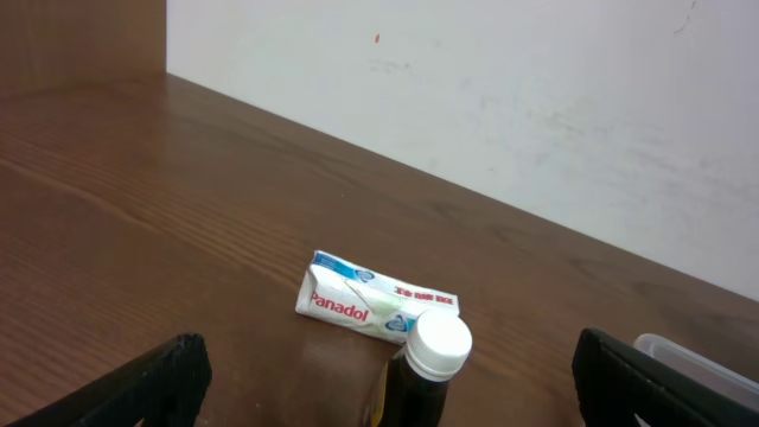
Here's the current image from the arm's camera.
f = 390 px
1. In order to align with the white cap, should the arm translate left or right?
right
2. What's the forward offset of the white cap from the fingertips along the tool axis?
0.066 meters
